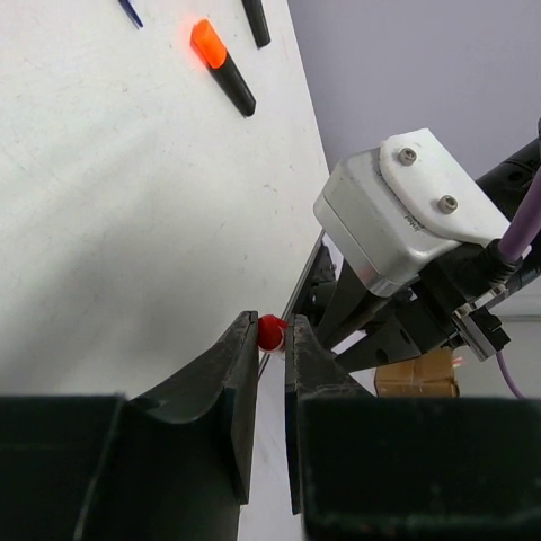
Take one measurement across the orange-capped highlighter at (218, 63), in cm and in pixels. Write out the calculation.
Actual size: about 10.7 cm
Edges: (194, 24), (251, 115)
Apparent size = sqrt((251 - 194)^2 + (115 - 24)^2) = 107 px
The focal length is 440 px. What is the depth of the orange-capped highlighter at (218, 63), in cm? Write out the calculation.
Distance = focal length * actual size / apparent size = 440 * 10.7 / 107 = 44.0 cm
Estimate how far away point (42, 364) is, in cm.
24.7
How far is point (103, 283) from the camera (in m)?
0.291
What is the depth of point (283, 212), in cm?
56.6
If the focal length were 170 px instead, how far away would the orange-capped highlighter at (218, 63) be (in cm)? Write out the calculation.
Distance = focal length * actual size / apparent size = 170 * 10.7 / 107 = 17.0 cm
